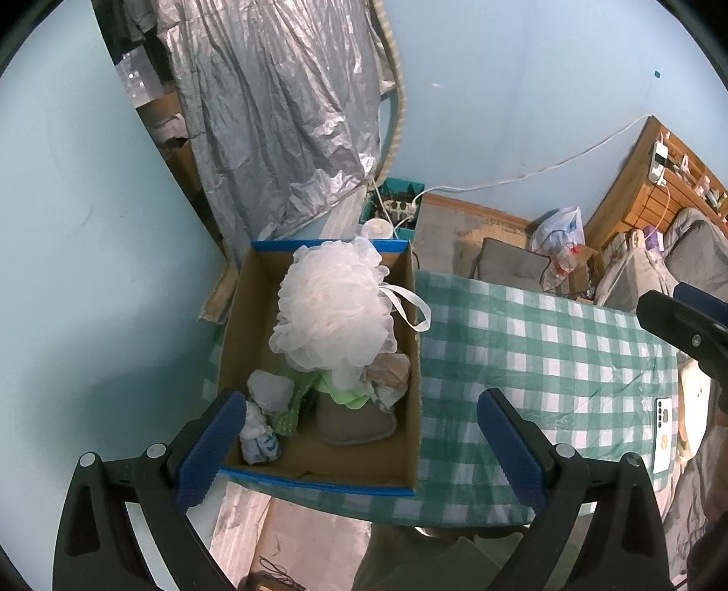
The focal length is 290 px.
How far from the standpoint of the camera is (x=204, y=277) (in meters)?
0.40

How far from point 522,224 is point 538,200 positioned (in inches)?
7.58

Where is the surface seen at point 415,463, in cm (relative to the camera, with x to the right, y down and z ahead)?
(5.3, 16.8, 24.9)

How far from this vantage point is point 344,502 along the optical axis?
0.31 meters

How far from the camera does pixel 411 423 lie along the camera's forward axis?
299 mm

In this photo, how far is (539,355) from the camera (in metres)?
0.40

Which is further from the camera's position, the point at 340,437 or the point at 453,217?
the point at 453,217

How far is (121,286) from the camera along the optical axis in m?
0.25

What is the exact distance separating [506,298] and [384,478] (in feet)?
1.12

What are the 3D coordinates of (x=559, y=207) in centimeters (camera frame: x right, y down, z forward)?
(102.1, -47.4, 119.0)

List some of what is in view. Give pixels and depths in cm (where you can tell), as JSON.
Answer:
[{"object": "blue-edged cardboard box", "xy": [415, 375], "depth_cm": 29.3}, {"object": "grey pouch", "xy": [353, 420], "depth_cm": 34.0}, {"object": "phone", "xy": [662, 434]}, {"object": "white bath pouf", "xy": [333, 315], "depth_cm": 28.3}, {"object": "green checked cloth", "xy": [548, 366], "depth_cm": 38.6}]

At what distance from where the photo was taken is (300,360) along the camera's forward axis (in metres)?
0.31

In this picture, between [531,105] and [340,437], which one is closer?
[340,437]

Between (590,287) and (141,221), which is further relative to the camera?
(590,287)

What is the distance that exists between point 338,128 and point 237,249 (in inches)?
11.87

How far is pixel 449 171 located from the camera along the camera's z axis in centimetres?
127.9

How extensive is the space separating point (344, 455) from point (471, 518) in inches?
8.18

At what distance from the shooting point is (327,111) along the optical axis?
0.45 m
